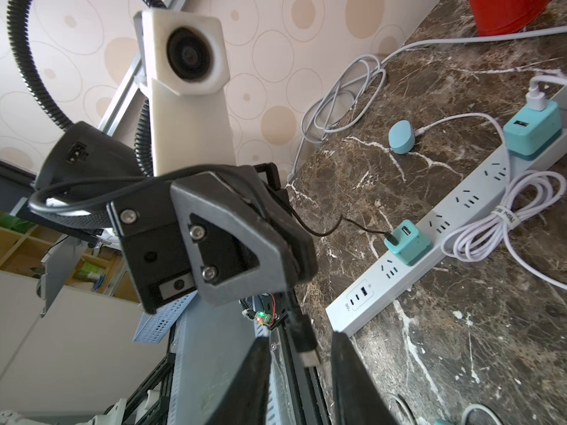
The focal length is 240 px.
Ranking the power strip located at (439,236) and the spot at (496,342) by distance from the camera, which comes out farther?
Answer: the power strip located at (439,236)
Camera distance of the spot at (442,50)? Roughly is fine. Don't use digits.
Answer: four hundred fifty-two millimetres
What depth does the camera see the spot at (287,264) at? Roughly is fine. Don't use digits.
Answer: eighty-four millimetres
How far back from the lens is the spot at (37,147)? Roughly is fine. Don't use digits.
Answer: six hundred nine millimetres
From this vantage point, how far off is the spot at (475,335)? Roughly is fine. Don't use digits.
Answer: two hundred forty-three millimetres
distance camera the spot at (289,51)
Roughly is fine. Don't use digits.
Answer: five hundred eighty-eight millimetres
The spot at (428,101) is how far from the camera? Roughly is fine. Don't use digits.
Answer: four hundred twenty-four millimetres
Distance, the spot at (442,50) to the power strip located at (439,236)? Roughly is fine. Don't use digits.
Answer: three hundred ninety millimetres
